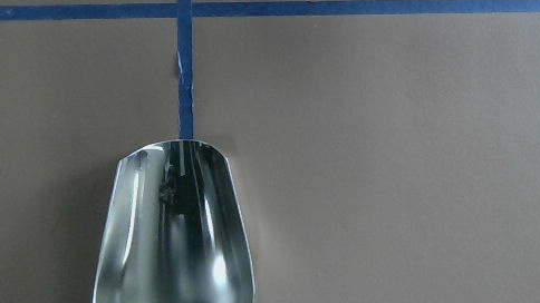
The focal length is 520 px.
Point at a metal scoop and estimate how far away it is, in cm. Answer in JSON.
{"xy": [173, 292], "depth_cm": 32.9}
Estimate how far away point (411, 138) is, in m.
0.361
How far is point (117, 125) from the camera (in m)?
0.353
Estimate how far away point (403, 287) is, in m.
0.360
